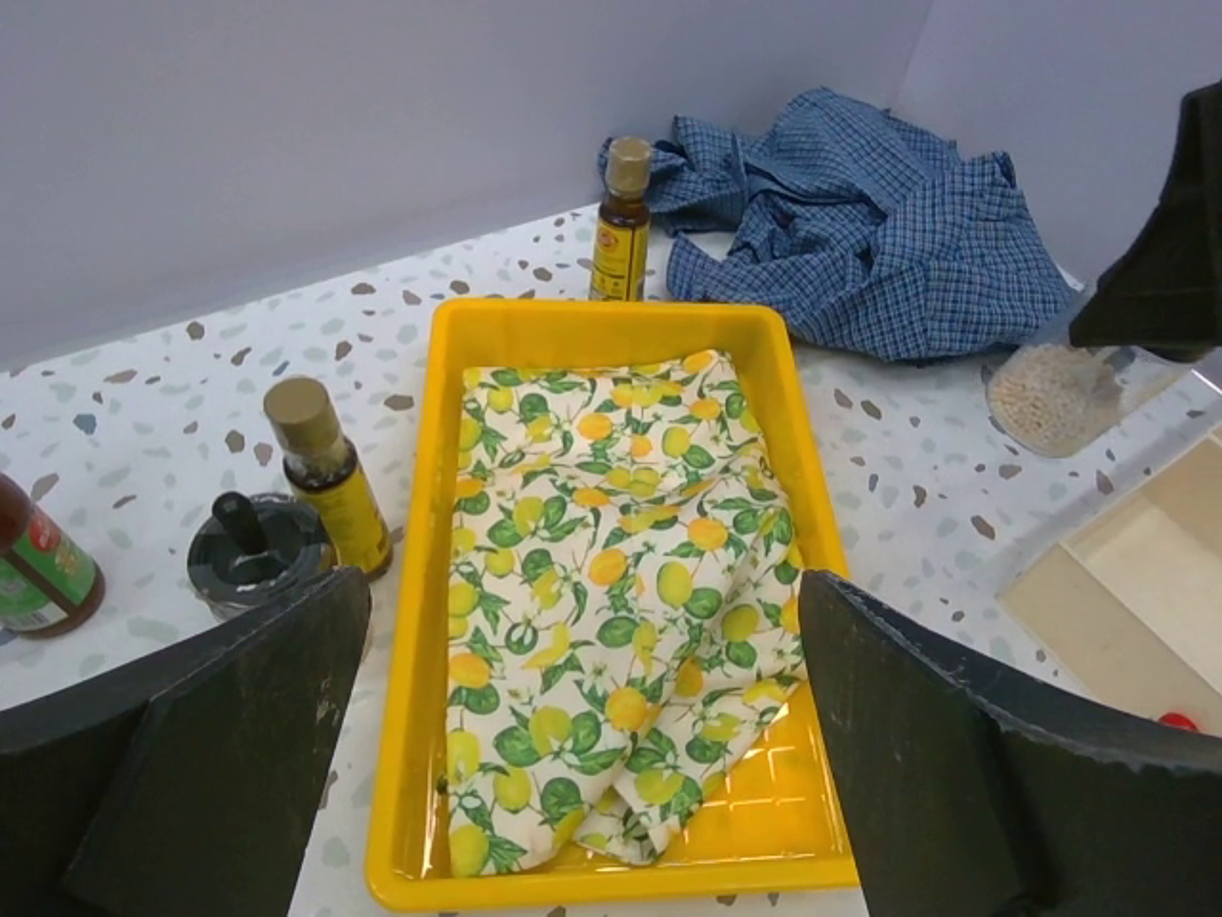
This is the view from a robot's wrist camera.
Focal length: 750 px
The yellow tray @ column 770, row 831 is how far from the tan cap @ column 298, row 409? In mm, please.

317

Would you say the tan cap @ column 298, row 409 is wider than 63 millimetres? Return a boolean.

false

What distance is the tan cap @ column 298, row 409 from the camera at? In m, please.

0.340

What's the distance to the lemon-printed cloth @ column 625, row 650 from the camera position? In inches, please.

15.3

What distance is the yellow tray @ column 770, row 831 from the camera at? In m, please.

0.388

